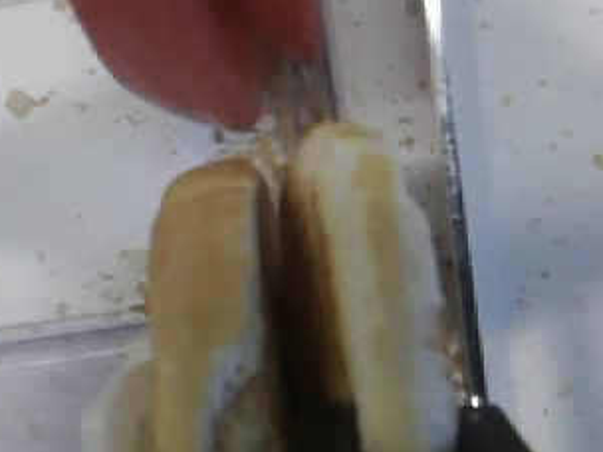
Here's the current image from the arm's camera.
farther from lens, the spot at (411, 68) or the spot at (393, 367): The spot at (411, 68).
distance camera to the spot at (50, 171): 8.0 in.
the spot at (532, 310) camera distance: 7.8 in.
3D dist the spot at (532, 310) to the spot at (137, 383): 3.5 in.
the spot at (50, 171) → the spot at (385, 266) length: 4.4 in.
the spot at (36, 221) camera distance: 8.1 in.
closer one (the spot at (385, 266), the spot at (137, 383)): The spot at (385, 266).
